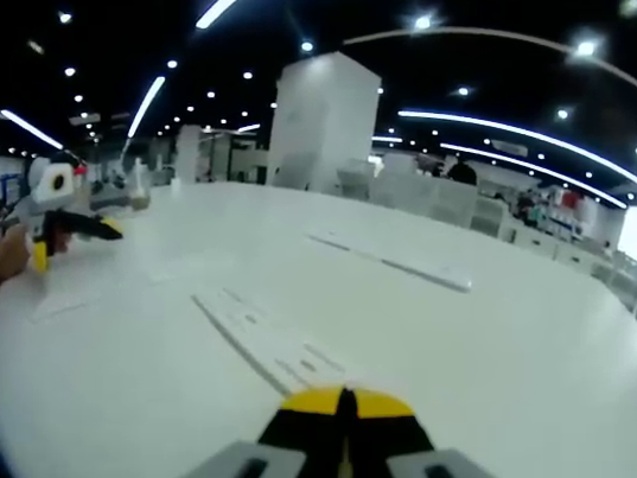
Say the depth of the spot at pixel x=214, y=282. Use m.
about 0.23 m
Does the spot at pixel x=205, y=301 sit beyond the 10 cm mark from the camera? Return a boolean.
true
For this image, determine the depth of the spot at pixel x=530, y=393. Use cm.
about 10 cm
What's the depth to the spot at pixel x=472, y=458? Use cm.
about 7 cm
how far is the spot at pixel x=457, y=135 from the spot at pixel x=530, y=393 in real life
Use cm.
about 600 cm
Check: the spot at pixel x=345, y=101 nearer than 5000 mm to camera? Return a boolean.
true
